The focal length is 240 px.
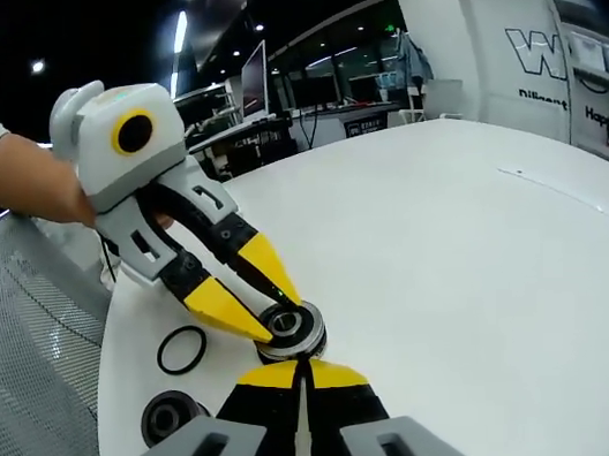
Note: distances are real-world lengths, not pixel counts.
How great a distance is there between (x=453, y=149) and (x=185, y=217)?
51.7cm

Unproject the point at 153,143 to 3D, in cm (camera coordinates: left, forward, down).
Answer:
(8.9, 12.0, -5.3)

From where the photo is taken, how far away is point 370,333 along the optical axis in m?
0.130

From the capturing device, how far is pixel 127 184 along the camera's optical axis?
0.390 ft

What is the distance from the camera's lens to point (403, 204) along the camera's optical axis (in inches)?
10.33

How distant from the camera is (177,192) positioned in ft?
0.475

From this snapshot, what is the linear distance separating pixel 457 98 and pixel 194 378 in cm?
241.0

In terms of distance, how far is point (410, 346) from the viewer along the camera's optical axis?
0.379 ft

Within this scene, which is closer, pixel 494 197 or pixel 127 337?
pixel 127 337

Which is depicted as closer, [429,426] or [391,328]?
[429,426]

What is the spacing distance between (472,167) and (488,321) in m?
0.315

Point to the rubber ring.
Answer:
(181, 372)

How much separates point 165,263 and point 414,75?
7.824 feet

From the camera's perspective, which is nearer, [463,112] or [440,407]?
[440,407]

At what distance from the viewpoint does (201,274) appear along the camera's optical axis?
119 millimetres

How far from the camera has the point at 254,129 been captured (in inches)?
26.42

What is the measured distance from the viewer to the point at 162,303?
199mm

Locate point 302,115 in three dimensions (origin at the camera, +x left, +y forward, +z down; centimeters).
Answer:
(0.8, 224.9, -112.2)
